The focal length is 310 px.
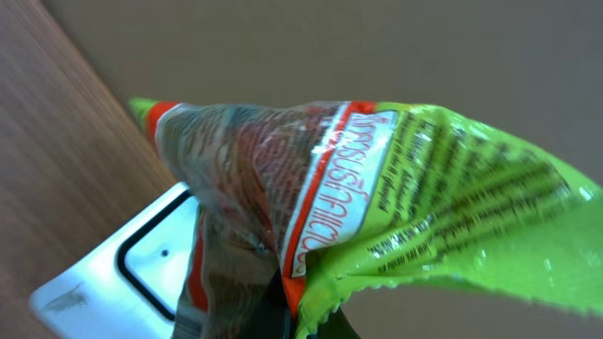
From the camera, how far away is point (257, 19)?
0.253 meters

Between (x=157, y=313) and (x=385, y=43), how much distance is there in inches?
10.02

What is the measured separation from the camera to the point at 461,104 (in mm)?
240

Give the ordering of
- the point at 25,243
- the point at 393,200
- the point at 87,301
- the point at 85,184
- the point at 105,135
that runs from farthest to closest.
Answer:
the point at 105,135 → the point at 85,184 → the point at 25,243 → the point at 87,301 → the point at 393,200

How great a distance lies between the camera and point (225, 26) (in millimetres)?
264

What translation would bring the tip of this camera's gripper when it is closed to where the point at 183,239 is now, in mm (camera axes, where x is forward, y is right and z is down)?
(134, -86, 18)

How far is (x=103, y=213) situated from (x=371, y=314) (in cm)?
30.2

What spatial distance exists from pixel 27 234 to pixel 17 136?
78mm

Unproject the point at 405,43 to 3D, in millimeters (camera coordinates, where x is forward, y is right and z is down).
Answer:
(233, 82, -96)

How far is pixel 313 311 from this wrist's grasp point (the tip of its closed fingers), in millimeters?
30

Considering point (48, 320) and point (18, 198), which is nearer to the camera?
point (48, 320)

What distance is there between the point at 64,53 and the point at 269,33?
0.207 metres

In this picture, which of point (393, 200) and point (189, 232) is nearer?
point (393, 200)

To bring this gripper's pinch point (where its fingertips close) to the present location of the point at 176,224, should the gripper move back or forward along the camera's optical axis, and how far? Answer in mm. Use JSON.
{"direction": "forward", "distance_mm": 132}

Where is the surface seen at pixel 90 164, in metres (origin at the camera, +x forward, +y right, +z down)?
(0.272, -0.186, -0.004)

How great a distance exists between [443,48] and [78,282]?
0.961 ft

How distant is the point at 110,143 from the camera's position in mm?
296

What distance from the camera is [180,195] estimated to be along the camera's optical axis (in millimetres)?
234

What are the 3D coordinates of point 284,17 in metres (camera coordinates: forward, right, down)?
(0.247, -0.012, -0.123)

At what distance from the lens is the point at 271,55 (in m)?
0.263

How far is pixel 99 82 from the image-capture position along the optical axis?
313 mm

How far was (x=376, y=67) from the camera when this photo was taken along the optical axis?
0.244 m

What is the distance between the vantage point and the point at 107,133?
298 millimetres

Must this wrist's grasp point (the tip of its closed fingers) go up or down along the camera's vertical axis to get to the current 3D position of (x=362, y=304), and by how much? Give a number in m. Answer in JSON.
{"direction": "down", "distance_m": 0.123}

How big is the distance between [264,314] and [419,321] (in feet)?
1.125

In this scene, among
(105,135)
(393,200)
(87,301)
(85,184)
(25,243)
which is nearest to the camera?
(393,200)

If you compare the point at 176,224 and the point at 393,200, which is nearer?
the point at 393,200
